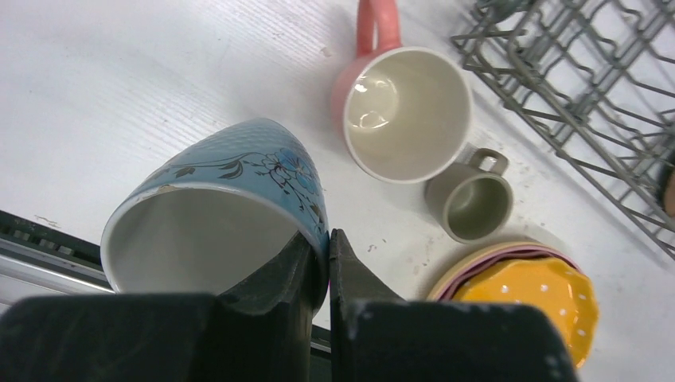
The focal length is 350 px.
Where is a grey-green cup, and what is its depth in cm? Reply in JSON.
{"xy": [479, 204], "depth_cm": 33.3}
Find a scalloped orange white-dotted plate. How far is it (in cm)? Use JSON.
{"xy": [540, 282], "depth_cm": 35.8}
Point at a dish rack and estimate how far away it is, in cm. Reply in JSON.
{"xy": [572, 57], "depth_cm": 31.3}
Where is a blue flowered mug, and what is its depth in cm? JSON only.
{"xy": [219, 208], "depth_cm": 17.5}
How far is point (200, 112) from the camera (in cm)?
27.8
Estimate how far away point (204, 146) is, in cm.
14.1
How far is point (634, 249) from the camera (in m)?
0.427
